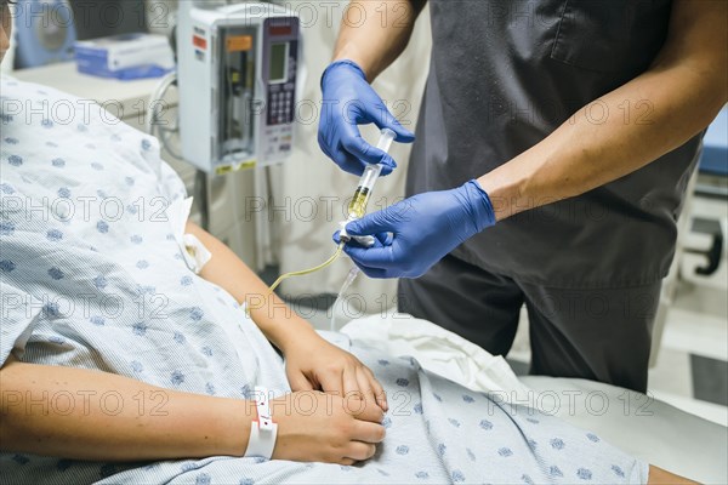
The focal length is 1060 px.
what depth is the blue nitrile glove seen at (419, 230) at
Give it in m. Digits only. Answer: 1.33
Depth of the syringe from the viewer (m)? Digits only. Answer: 1.41
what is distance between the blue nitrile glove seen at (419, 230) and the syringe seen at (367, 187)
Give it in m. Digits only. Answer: 0.12
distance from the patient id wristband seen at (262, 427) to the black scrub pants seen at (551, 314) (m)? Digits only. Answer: 0.50
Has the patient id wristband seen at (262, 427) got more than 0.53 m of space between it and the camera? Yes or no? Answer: yes
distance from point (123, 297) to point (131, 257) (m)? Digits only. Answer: 0.08
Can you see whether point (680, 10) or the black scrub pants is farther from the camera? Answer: black scrub pants
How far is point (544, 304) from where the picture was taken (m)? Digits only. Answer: 1.54
